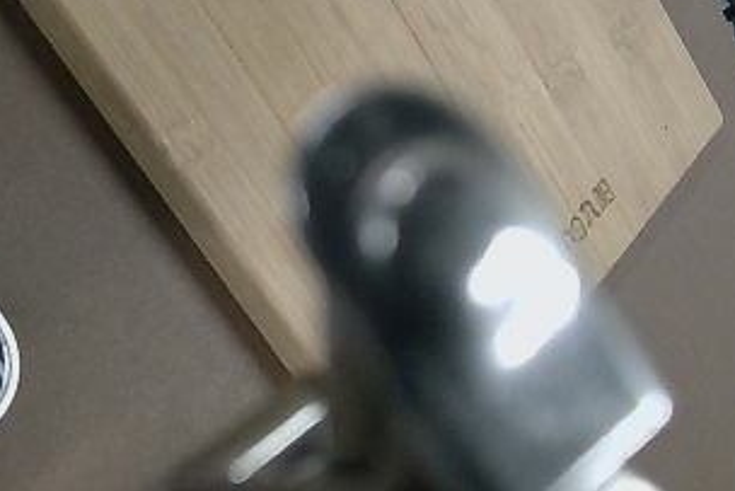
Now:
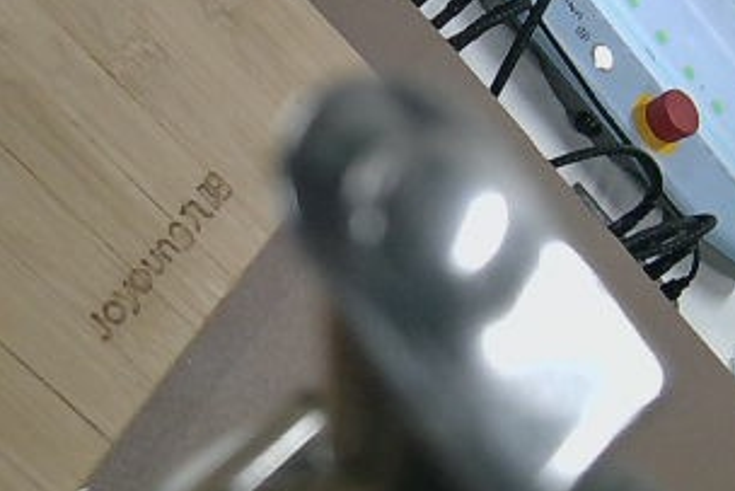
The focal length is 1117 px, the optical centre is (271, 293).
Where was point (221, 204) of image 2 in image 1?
[606, 206]
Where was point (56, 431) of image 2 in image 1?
hidden
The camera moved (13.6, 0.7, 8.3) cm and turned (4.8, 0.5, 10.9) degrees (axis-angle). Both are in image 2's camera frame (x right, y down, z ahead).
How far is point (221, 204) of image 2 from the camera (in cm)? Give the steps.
Same point in image 1: (606, 206)
Lens distortion: small
Corrected for the turn = (606, 206) rotated by (-4.8, -0.5, -10.9) degrees = (580, 239)
Parallax in x = 580 - 221 = 359 px
Pixels from centre = 580 - 271 = 309 px
Depth = (focal length * move right - pixels from centre * move ahead) / parallax = (1117 * 13.6 - 309 * 8.3) / 359 = (15191.2 - 2564.7) / 359 = 12626.5 / 359 = 35.2 cm
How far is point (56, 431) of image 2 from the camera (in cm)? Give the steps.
Same point in image 1: hidden, so can't triangulate
Depth ~ 30.1 cm
